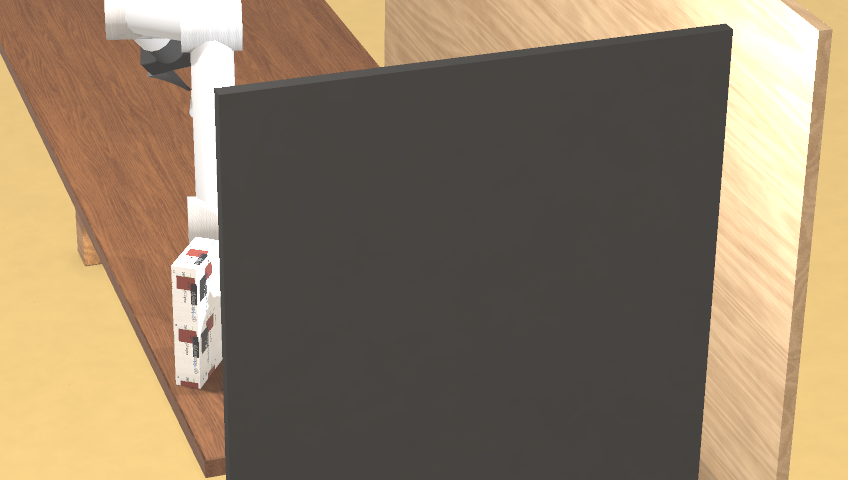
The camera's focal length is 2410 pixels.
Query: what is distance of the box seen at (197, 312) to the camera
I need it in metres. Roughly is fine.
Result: 3.3 m.
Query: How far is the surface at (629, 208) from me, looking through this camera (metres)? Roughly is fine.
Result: 3.0 m.
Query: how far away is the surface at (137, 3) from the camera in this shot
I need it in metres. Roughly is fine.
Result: 3.6 m.
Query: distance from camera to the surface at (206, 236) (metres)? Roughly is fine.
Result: 3.4 m.
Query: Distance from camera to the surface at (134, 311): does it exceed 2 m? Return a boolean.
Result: True
